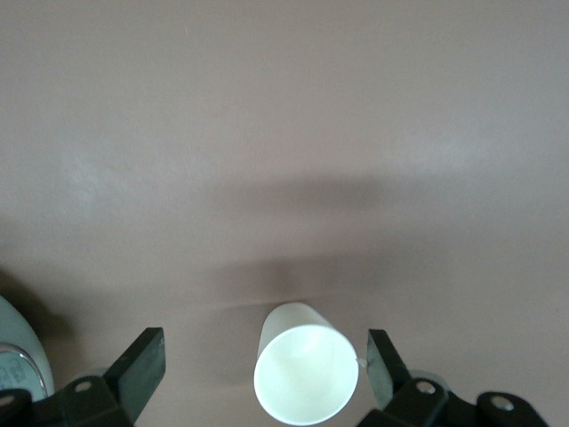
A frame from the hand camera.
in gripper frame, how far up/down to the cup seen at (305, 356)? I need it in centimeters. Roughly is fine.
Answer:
It's 8 cm down.
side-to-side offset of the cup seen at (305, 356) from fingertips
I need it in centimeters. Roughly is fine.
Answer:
Approximately 3 cm right.
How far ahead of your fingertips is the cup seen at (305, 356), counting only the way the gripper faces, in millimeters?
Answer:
That'd be 155 mm.
